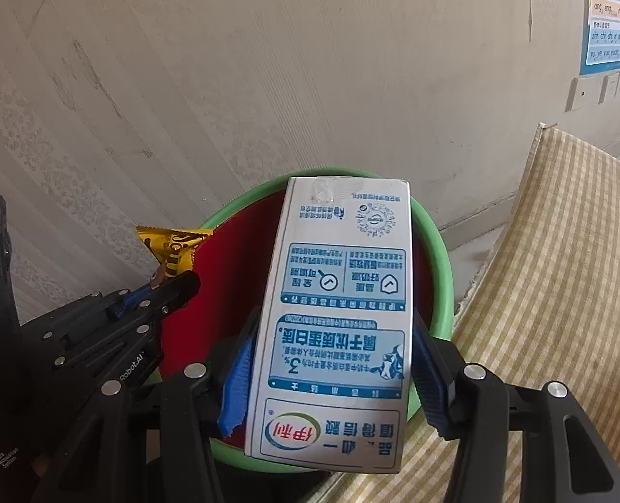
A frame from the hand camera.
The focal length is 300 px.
How far off is point 228,80 from whoever took this picture? [inches]

11.2

What's the 3D distance the checked mat at 574,278 to the white-and-blue carton at 343,302? [inches]

7.6

is the white-and-blue carton at 343,302 closer than 2 inches to the camera
True or false?

False.

does point 321,316 sit further than 9 inches away from the lens
True or false?

False.

